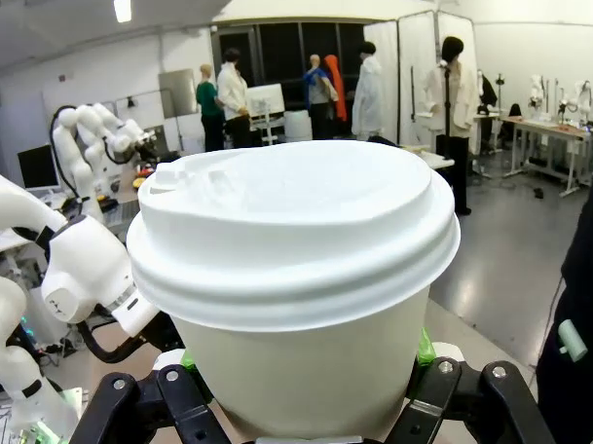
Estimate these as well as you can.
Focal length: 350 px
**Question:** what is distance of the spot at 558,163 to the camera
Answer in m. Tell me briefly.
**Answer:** From where the picture was taken, the spot at 558,163 is about 4.25 metres away.

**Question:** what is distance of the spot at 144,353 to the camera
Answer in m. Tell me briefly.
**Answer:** From where the picture was taken, the spot at 144,353 is about 0.74 metres away.

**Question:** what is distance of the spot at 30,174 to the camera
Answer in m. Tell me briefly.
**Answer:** From where the picture was taken, the spot at 30,174 is about 2.42 metres away.

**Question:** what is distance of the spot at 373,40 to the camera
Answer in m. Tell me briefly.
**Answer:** From where the picture was taken, the spot at 373,40 is about 5.10 metres away.

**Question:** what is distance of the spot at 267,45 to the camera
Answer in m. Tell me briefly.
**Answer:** From where the picture was taken, the spot at 267,45 is about 6.09 metres away.

